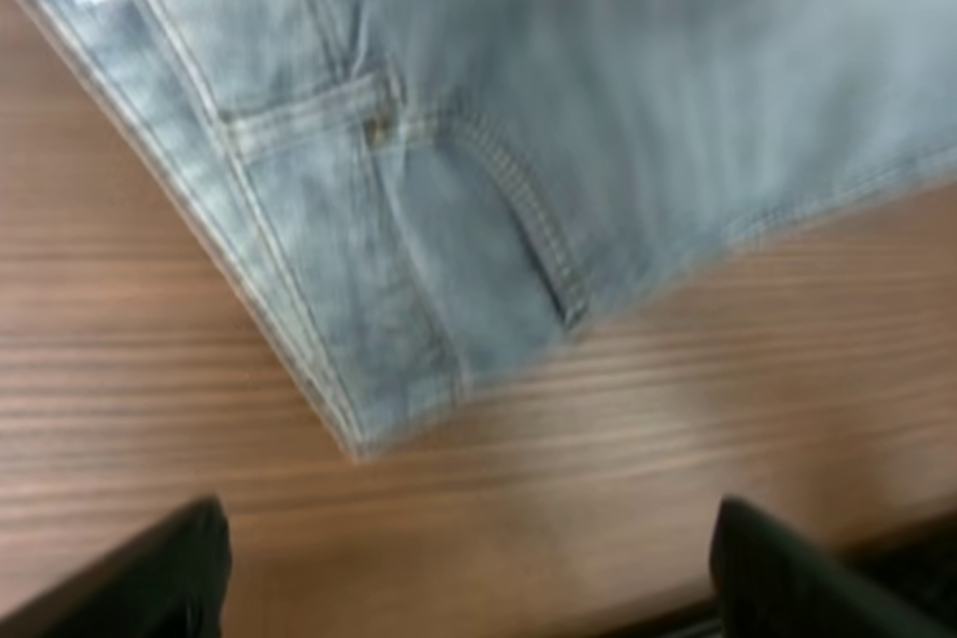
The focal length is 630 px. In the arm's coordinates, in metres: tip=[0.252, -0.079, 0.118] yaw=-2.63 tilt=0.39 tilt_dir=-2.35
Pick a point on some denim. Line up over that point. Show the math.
Denim: pixel (464, 143)
Going straight down, the gripper lands at: (330, 277)
Error right in the picture ≈ 0.047 m
Error up in the picture ≈ 0.043 m
Picture right, in the arm's axes = (cos(yaw), sin(yaw)) = (cos(-2.63), sin(-2.63)) = (-0.872, -0.490)
Picture up, in the arm's axes = (-sin(yaw), cos(yaw)) = (0.490, -0.872)
Move = error right × picture right + error up × picture up = 0.047 × (-0.872, -0.490) + 0.043 × (0.490, -0.872) = (-0.020, -0.061) m
Goal = tip + move = (0.252, -0.079) + (-0.020, -0.061) = (0.232, -0.140) m
Length of the move = √((-0.020)² + (-0.061)²) = 0.064 m
Lined up before the move (within 0.02 m)? 0.064 ≥ 0.02, so no
